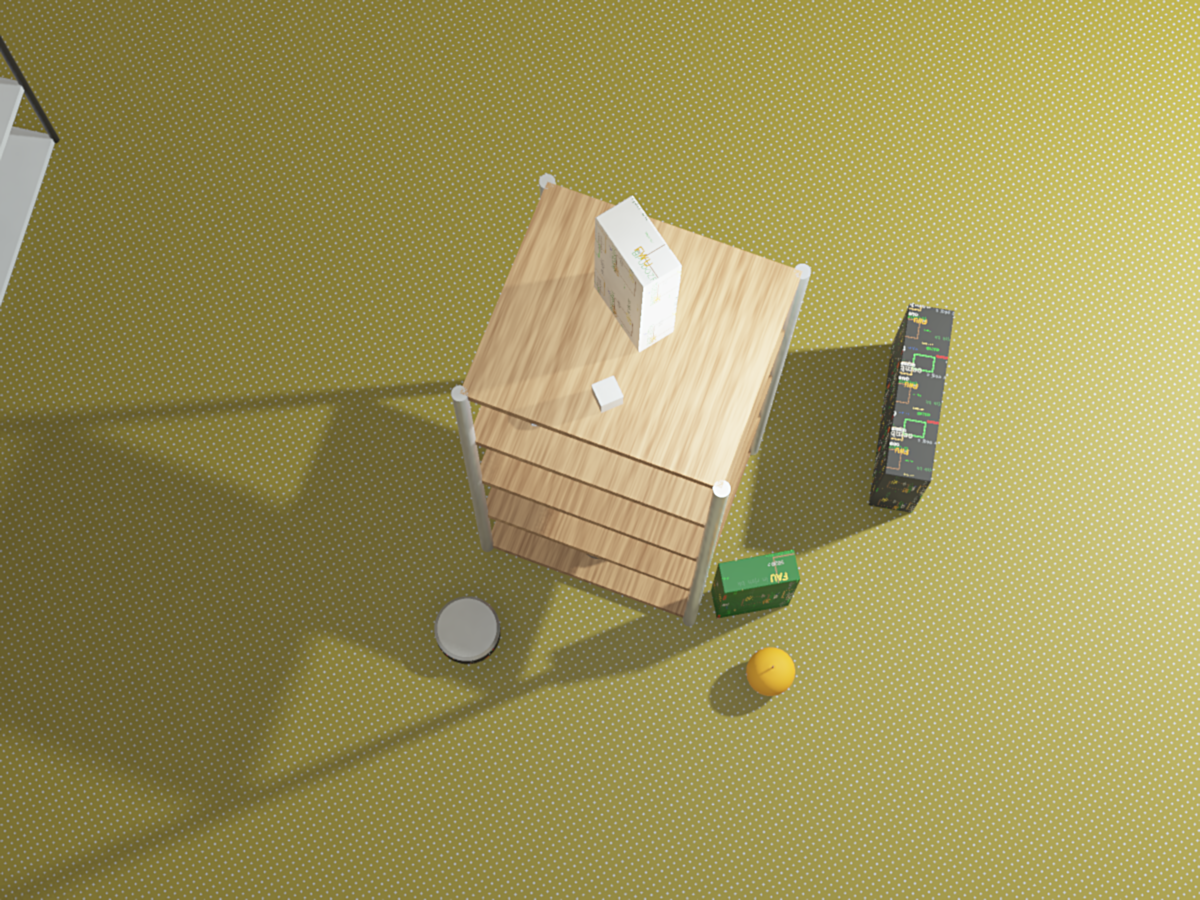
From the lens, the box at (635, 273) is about 1.98 meters away.
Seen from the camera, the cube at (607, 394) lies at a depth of 2.12 meters.
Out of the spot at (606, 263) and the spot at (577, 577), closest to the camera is the spot at (606, 263).
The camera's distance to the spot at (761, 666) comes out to 2.69 meters.
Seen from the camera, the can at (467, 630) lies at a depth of 2.72 meters.
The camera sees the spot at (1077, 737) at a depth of 2.72 meters.
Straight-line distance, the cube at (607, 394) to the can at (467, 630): 0.69 meters.
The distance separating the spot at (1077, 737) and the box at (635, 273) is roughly 1.09 meters.
